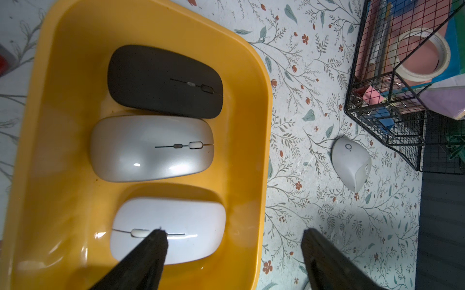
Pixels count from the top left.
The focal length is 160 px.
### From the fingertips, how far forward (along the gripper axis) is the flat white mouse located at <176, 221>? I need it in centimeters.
Approx. 4.4 centimeters.

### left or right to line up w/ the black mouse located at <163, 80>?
Hmm, left.

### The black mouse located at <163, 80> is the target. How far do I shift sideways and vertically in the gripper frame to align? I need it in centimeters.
Go 6.4 centimeters left and 7.0 centimeters up.

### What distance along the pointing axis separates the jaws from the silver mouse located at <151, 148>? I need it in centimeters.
It's 6.6 centimeters.

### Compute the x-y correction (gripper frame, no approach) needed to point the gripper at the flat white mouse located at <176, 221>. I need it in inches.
It's 2.1 inches left and 1.6 inches down.

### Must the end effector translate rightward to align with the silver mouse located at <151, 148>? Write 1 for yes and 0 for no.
0

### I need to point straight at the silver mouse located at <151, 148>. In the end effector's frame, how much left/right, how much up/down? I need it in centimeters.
Move 7.2 centimeters left and 2.0 centimeters up.

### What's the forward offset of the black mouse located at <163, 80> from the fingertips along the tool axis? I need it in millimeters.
100 millimeters more.

